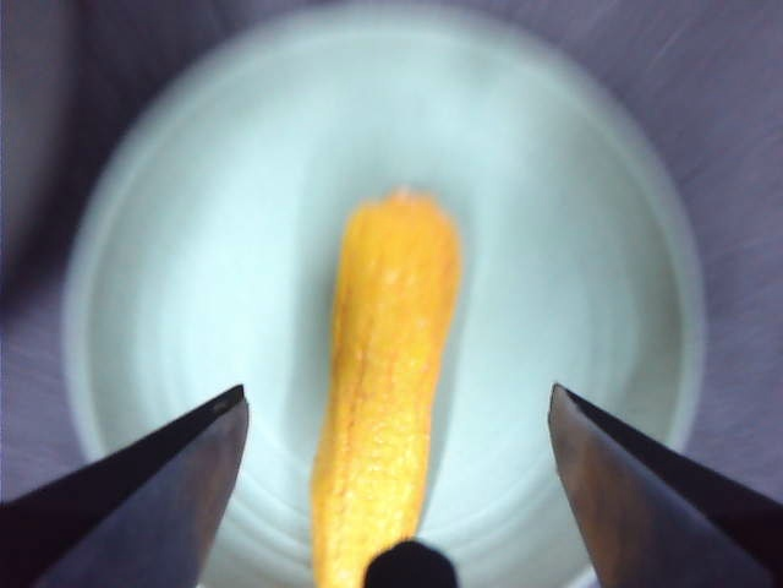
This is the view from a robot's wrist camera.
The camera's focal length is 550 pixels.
How far forward is the plate located at 333,107, measured from the fingertips along where the gripper points? Give it in centimetres. No need to be exact.

8 cm

Check whether the plate located at 333,107 lies right of the TCP.

No

Before grasping, in my camera's picture, do I need to go up or down to point straight at the plate located at 333,107?

Up

